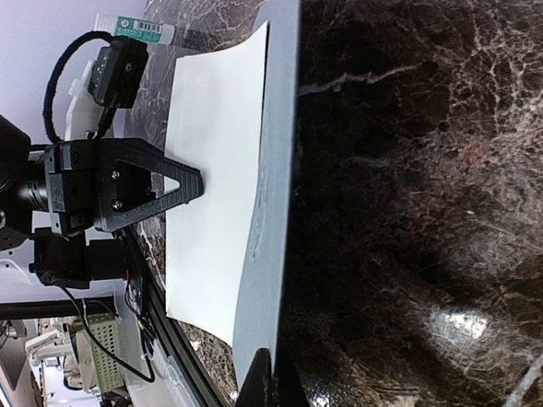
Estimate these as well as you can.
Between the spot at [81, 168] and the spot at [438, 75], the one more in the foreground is the spot at [438, 75].
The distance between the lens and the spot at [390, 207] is 0.105 meters.
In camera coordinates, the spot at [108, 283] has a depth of 0.663 meters.
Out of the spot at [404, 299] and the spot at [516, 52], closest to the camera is the spot at [516, 52].
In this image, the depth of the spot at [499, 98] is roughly 0.071 meters.
